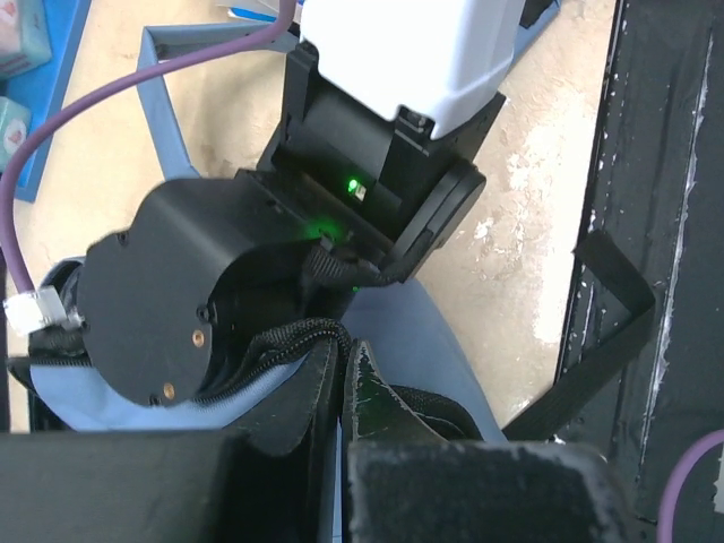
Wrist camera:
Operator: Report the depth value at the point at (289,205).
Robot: 16.0 cm
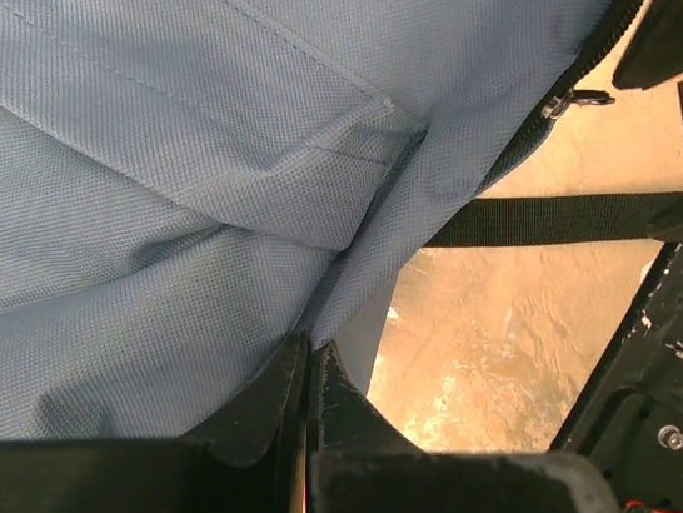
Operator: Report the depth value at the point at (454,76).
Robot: 14.2 cm
